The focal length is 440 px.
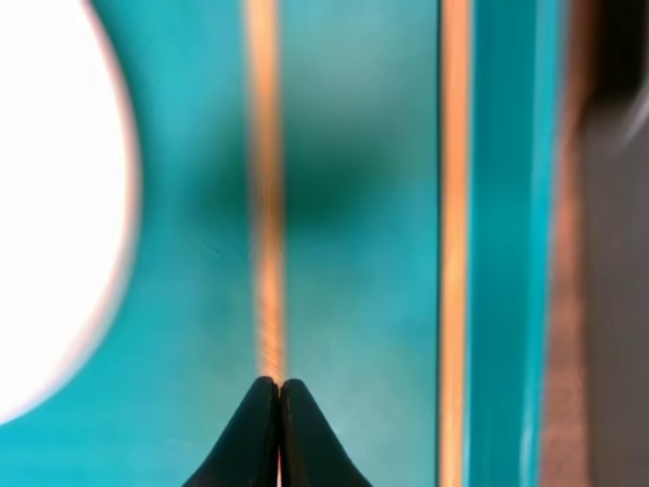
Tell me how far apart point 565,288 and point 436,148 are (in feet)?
0.182

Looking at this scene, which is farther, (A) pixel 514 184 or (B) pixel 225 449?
(A) pixel 514 184

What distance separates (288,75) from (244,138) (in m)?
0.020

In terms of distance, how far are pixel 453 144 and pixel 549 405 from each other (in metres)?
0.087

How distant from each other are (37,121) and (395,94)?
0.309 feet

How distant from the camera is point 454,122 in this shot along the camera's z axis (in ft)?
0.387

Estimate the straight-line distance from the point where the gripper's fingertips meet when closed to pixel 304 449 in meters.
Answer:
0.032

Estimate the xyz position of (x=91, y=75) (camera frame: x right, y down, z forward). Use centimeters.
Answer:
(-6.1, -4.4, 10.7)

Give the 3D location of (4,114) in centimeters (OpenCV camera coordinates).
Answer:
(-8.4, -3.4, 10.6)

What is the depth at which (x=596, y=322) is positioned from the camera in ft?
0.441

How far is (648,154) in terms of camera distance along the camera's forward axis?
0.398 feet

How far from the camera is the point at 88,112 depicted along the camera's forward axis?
0.110m

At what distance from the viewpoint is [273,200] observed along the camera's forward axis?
121 mm

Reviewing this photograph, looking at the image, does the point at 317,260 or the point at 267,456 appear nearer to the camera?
the point at 267,456

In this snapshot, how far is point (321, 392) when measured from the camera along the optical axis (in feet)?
0.447

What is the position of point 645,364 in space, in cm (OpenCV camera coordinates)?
(9.3, 3.6, 13.9)

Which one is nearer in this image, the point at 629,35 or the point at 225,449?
the point at 225,449

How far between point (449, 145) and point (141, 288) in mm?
95

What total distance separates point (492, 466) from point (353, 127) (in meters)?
0.110

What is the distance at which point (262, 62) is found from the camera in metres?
0.112

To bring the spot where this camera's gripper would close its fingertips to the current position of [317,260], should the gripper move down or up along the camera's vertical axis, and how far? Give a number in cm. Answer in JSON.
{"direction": "up", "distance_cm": 3.0}

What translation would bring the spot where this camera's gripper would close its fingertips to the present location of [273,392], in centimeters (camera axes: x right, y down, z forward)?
(0.0, -0.5, -0.7)

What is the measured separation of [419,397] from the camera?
0.451ft

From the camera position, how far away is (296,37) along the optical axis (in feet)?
0.365

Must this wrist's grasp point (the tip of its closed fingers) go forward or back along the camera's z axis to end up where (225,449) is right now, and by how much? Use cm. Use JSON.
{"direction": "back", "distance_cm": 3.2}
